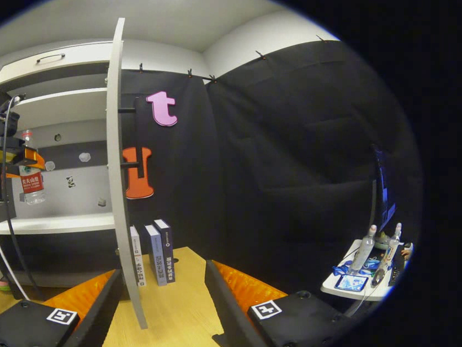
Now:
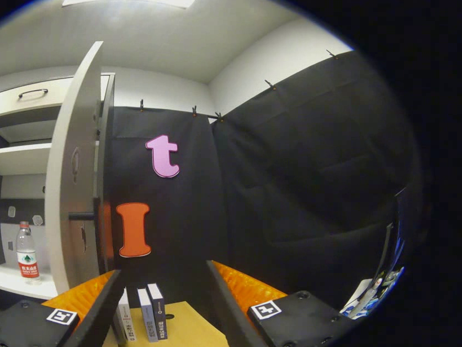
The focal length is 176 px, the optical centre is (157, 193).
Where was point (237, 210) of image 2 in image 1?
[231, 158]
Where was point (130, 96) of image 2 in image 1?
[130, 60]
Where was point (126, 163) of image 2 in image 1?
[129, 113]
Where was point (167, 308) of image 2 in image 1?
[170, 252]
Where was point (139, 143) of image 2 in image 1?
[140, 97]
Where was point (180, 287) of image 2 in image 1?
[183, 226]
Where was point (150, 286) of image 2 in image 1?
[156, 221]
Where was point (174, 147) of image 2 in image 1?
[172, 101]
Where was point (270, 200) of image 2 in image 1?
[261, 148]
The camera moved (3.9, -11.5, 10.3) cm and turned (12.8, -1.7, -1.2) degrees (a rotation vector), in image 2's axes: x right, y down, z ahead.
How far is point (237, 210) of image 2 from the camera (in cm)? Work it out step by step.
In image 1: (231, 158)
Lens distortion: too large to triangulate
Depth by eye ≈ 90.1 cm
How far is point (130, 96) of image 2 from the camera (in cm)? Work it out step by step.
In image 1: (130, 60)
Lens distortion: too large to triangulate
Depth by eye ≈ 150.0 cm
